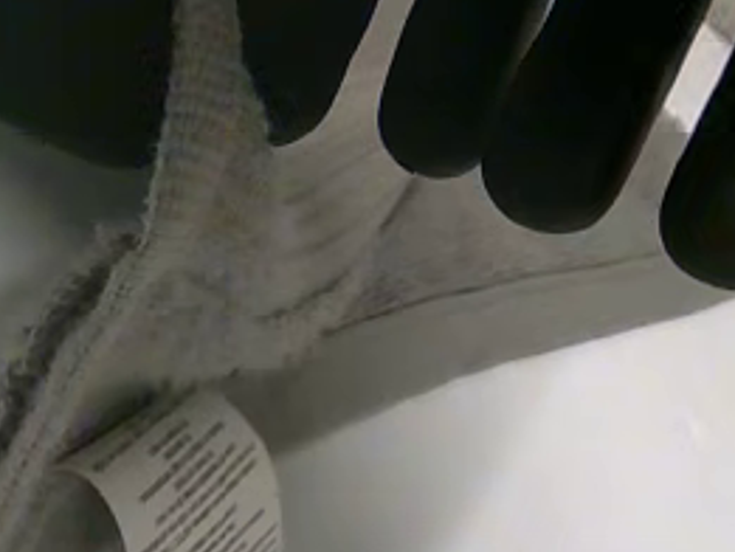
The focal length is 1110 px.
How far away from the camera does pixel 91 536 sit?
18.2cm

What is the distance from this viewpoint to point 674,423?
31.8 cm

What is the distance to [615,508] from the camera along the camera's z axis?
275 mm

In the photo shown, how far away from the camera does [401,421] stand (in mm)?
247

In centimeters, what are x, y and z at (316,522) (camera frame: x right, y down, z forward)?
(-1.0, 4.7, 21.5)

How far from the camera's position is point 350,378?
9.54 inches

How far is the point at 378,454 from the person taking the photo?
0.24 metres

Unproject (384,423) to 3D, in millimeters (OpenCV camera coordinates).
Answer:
(4, 32, 243)

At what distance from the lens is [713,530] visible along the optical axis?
29.7cm

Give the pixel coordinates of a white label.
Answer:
(187, 547)

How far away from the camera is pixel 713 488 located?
31.0cm
